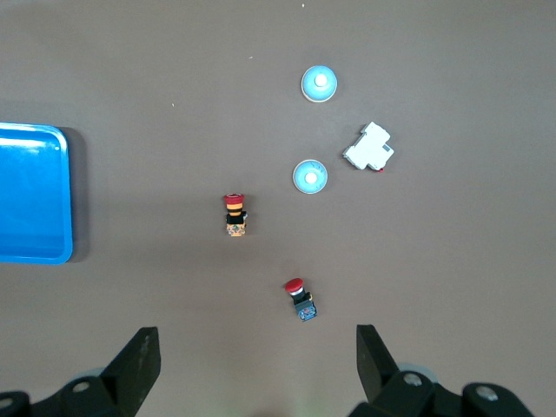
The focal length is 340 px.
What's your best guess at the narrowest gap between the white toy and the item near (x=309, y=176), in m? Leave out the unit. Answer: 0.040
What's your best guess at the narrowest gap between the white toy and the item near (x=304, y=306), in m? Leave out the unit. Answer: 0.237
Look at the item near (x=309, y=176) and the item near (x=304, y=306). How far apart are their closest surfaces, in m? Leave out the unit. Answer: 0.169
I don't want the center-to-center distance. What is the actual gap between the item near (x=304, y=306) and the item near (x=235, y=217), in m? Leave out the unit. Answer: 0.129
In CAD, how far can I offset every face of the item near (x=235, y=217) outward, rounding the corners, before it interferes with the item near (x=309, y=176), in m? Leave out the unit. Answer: 0.096
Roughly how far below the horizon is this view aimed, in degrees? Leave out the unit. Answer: 81
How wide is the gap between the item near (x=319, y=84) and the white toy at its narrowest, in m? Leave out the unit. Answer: 0.082
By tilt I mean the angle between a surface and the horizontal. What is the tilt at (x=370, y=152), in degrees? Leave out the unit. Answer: 1
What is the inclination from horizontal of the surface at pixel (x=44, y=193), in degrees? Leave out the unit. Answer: 1
